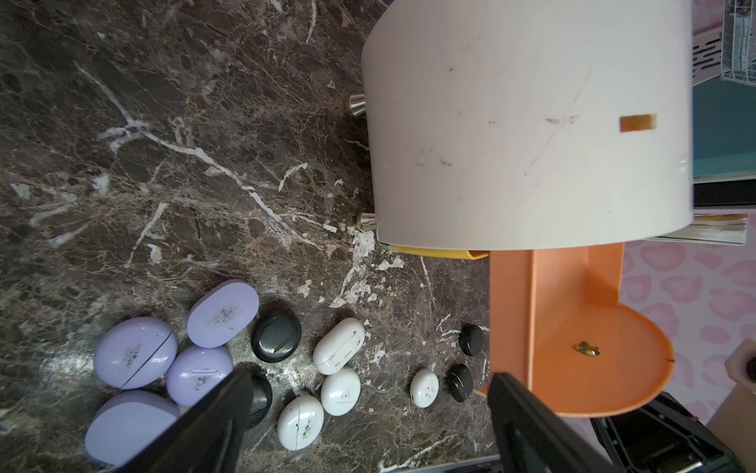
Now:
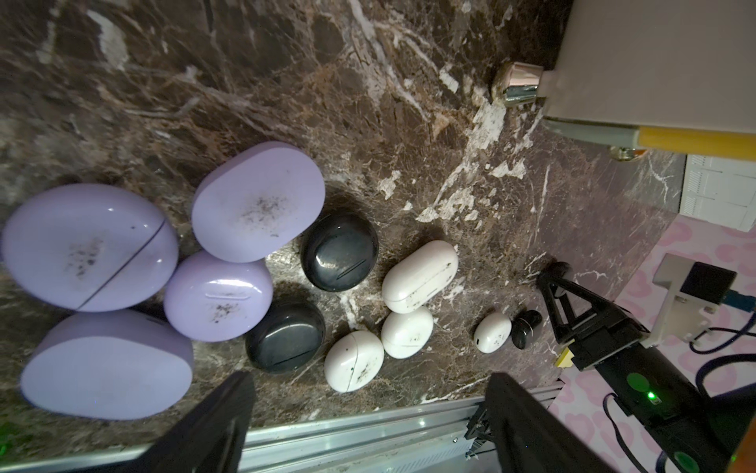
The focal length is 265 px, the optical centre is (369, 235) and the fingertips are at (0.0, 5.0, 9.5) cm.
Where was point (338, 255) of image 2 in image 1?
[273, 336]
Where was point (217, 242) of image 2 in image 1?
[199, 336]
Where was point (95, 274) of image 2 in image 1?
[135, 364]
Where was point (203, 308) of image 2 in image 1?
[189, 380]
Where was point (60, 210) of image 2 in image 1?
[124, 332]
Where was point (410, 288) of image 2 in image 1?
[329, 353]
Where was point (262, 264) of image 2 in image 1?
[226, 349]
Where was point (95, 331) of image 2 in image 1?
[128, 400]
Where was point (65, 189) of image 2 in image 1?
[123, 323]
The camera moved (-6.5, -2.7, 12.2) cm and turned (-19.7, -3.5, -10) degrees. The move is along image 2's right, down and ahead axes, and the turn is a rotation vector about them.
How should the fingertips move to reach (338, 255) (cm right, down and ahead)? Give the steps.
In image 1: (273, 336)
Lens distortion: small
Corrected for the turn = (273, 336) rotated by (19.7, 3.5, 10) degrees = (289, 225)
Parallax in x = 289 - 338 = -49 px
Pixels from centre = 289 - 369 = -80 px
Depth = (focal length × move right - pixels from centre × move ahead) / parallax = (265 × (-6.5) - (-80) × 12.2) / (-49) = (-1722.5 - (-976)) / (-49) = -746.5 / (-49) = 15.2 cm
Right of the camera = (x - centre x) × depth / focal length = (338 - 369) × 15.2 / 265 = -1.8 cm
Down from the camera = (y - centre y) × depth / focal length = (255 - 235) × 15.2 / 265 = 1.1 cm
From the fingertips = (right, down, depth) - fingertips = (-1.8, 1.1, 15.2) - (0.0, 5.0, 9.5) = (-1.8, -3.9, 5.7) cm
Would closing now pinch that exact spot? no
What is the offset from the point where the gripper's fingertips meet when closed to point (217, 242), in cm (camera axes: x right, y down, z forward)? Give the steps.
In image 1: (199, 336)
Lens distortion: small, but non-square pixels can throw off triangulation
Depth ≈ 11.2 cm
Right of the camera = (x - centre x) × depth / focal length = (217 - 369) × 11.2 / 265 = -6.4 cm
Down from the camera = (y - centre y) × depth / focal length = (242 - 235) × 11.2 / 265 = 0.3 cm
From the fingertips = (right, down, depth) - fingertips = (-6.4, 0.3, 11.2) - (0.0, 5.0, 9.5) = (-6.4, -4.7, 1.7) cm
Would closing now pinch that exact spot? no
